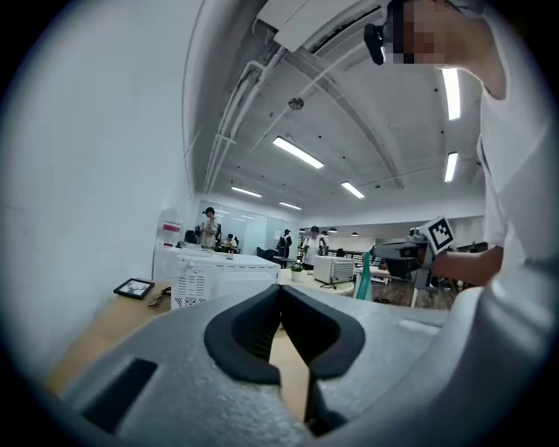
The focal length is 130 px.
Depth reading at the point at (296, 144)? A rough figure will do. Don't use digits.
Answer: eleven feet
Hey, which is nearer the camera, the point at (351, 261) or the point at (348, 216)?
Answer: the point at (351, 261)
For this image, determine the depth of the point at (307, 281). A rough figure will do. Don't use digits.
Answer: four feet
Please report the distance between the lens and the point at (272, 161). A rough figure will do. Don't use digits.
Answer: fourteen feet
